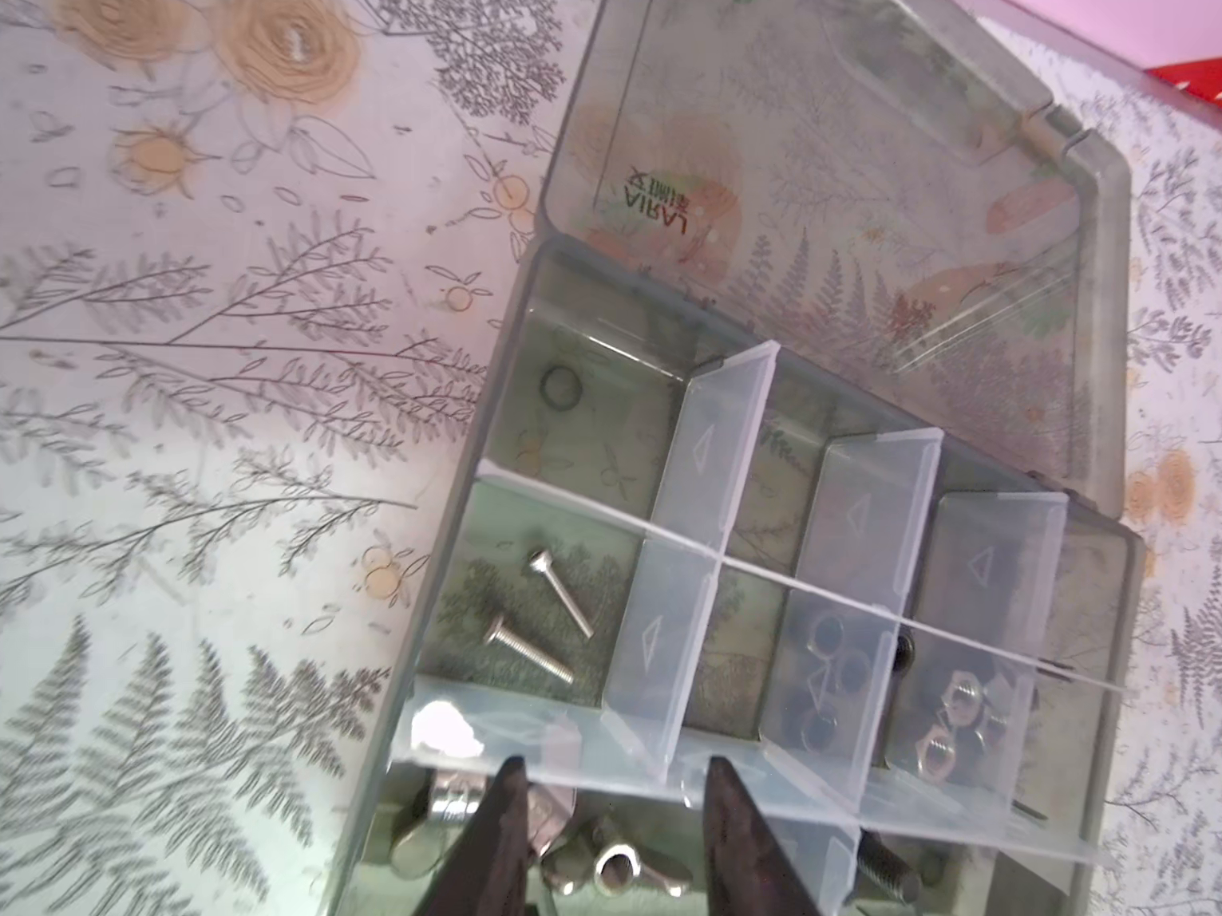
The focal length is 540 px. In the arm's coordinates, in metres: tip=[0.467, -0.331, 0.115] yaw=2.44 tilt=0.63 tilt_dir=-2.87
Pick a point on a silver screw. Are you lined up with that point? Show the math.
Silver screw: pixel (538, 563)
Going straight down, the gripper lands at: (519, 640)
Gap right in the picture ~ 0.007 m
Gap up in the picture ~ 0.024 m
Picture right, in the arm's axes = (cos(yaw), sin(yaw)) = (cos(2.44), sin(2.44)) = (-0.764, 0.645)
Picture up, in the arm's axes = (-sin(yaw), cos(yaw)) = (-0.645, -0.764)
Move = gap right * picture right + gap up * picture up = 0.007 * (-0.764, 0.645) + 0.024 * (-0.645, -0.764) = (-0.021, -0.014) m
Target = tip + move = (0.467, -0.331) + (-0.021, -0.014) = (0.446, -0.345) m
Distance to move = sqrt((-0.021)**2 + (-0.014)**2) = 0.025 m
Lined up (within 0.02 m)? 0.025 >= 0.02, so no
